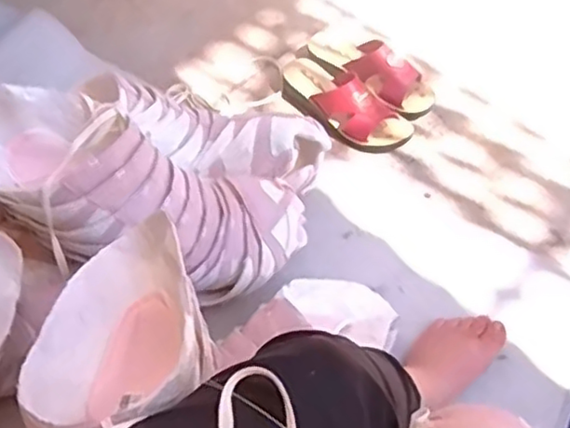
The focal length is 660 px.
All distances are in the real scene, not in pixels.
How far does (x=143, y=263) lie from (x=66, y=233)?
0.149 m

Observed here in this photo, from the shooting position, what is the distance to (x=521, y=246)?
913mm

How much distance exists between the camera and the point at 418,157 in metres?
1.002

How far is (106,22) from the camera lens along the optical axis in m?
1.183

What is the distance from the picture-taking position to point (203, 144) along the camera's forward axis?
844 millimetres

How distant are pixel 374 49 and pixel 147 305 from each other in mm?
620

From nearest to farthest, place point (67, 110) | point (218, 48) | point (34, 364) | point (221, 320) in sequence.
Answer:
point (34, 364), point (67, 110), point (221, 320), point (218, 48)

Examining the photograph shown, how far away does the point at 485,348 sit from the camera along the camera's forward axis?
78.4 centimetres

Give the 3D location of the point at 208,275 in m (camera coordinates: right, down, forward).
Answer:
(-0.090, 0.072, 0.771)

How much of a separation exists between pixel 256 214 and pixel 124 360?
0.292 metres

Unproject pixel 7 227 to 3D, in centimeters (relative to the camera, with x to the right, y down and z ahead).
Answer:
(-33.0, 1.7, 78.6)

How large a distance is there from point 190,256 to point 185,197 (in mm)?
70

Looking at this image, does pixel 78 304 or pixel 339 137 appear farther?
pixel 339 137

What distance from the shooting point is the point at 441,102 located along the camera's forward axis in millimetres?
1092

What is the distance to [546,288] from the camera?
0.881m

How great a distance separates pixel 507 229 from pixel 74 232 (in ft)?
1.923

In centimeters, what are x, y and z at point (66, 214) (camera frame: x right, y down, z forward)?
(-22.3, 0.0, 67.5)

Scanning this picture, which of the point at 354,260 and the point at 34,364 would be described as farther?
the point at 354,260

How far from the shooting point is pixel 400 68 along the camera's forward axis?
3.303ft

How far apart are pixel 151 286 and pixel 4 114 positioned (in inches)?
12.07

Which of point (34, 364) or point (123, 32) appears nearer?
point (34, 364)

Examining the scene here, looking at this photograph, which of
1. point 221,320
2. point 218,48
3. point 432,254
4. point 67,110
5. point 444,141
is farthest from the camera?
point 218,48

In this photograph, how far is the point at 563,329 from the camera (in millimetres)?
857
